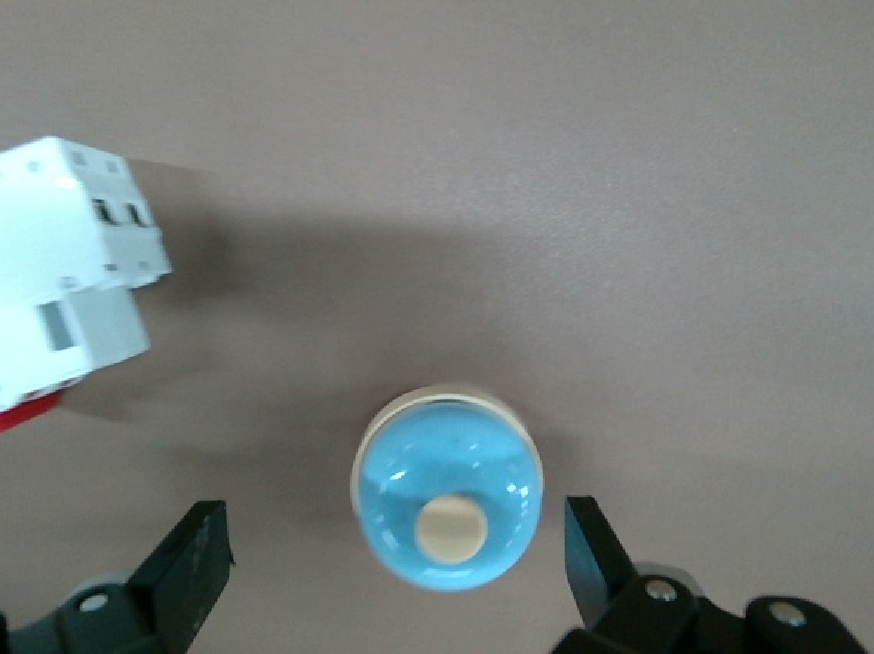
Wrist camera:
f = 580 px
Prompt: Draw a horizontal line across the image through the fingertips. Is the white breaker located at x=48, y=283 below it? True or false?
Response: False.

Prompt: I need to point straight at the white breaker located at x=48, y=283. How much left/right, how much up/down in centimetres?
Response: 9.9 centimeters left / 6.4 centimeters up.

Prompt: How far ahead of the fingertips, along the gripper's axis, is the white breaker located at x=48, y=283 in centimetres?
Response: 0.6 centimeters.

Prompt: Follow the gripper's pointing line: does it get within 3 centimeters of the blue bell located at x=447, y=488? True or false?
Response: True.

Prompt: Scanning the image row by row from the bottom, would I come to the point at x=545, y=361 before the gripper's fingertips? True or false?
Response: False.

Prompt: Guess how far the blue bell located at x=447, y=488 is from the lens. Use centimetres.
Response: 16.8 centimeters.

